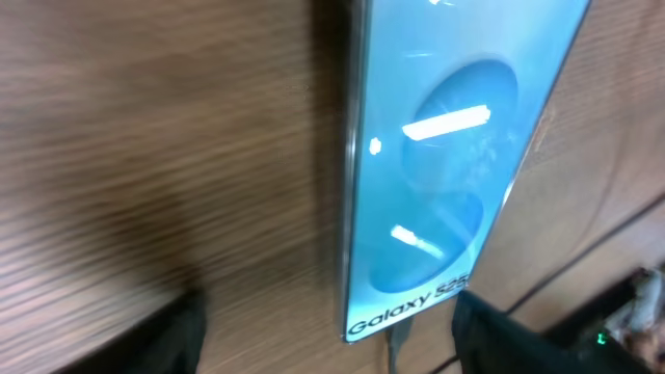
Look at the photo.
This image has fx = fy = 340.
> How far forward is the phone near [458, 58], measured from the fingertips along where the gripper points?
0.9 cm
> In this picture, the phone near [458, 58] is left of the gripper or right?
Right
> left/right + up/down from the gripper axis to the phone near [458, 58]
Right 2.9 cm, then up 6.5 cm
